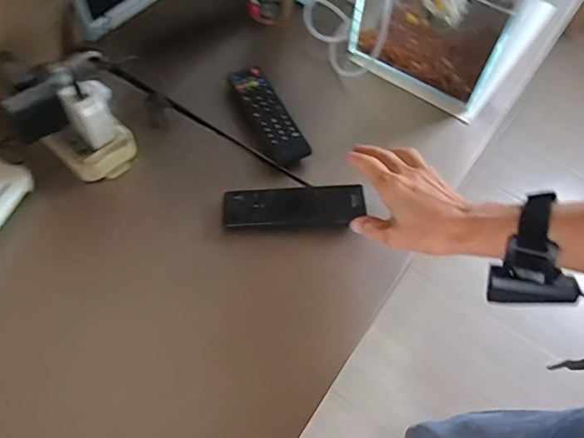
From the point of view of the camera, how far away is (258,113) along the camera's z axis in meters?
0.585

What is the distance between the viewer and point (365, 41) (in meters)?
0.644

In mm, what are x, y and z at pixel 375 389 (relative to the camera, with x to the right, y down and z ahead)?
(200, 409, 1187)

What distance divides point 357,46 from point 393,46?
0.154ft

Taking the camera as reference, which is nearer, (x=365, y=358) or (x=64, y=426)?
(x=64, y=426)

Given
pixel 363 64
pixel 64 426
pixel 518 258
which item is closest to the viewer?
pixel 518 258

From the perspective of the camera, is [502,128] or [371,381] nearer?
[371,381]

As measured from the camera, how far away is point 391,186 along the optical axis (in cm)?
44.6

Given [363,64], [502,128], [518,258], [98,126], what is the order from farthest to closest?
[502,128]
[363,64]
[98,126]
[518,258]

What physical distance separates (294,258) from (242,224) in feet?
0.213

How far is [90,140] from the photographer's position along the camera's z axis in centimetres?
52.5

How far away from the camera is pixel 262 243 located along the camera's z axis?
1.704 feet

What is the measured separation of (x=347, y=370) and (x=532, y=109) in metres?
1.127

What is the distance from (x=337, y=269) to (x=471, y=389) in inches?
33.58

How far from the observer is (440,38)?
2.071 feet

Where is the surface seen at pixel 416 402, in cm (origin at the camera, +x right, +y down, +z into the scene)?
(30.0, 44.1, 118.4)

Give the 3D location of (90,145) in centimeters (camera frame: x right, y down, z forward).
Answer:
(-21.3, -7.8, 52.9)

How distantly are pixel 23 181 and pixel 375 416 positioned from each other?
941 mm

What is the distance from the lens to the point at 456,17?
0.638m

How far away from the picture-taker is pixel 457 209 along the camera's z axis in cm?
41.9

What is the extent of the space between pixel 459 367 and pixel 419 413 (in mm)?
148

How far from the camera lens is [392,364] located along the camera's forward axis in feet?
3.964

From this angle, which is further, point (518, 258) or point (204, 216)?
point (204, 216)
